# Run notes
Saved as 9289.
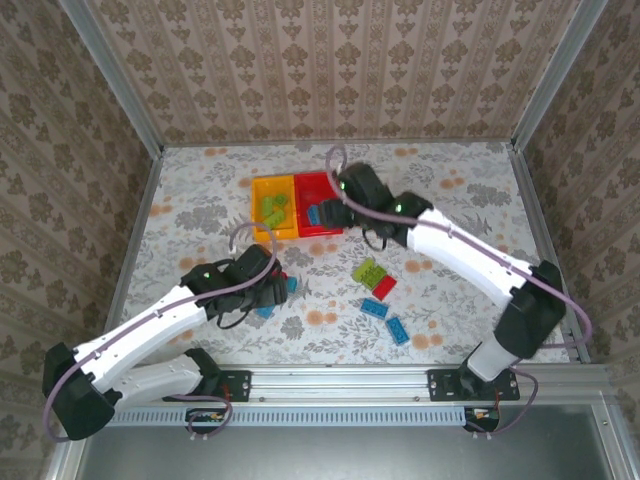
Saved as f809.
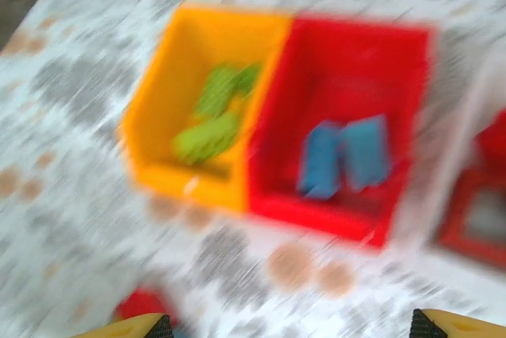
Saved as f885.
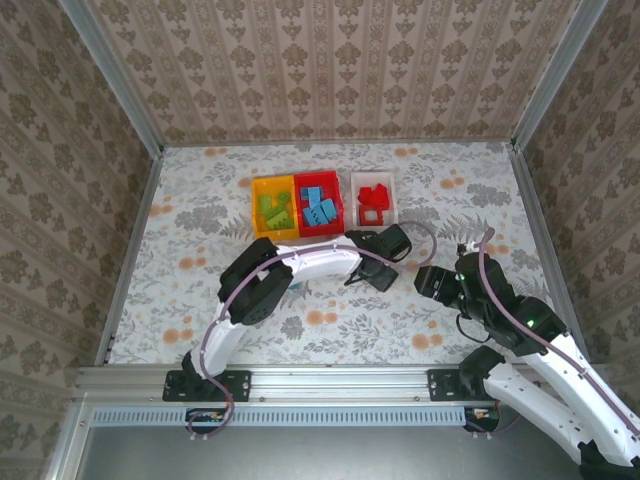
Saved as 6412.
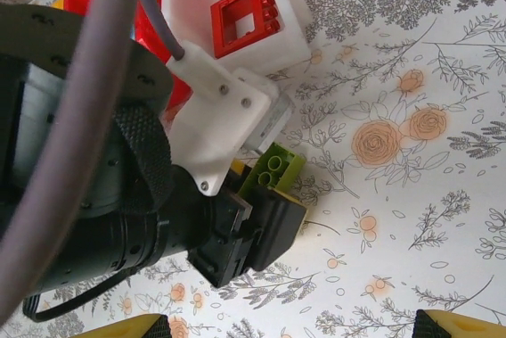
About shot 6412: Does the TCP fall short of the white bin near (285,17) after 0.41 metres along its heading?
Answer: no
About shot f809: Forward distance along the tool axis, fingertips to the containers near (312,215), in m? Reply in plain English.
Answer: Close to 0.178 metres.
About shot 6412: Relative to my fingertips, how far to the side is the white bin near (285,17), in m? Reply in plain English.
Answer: Probably 0.001 metres left.
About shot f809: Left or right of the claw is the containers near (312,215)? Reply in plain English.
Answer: I'd say right.
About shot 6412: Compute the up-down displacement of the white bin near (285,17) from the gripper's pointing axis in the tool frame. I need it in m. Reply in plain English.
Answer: Moving 0.083 metres up aligns it.
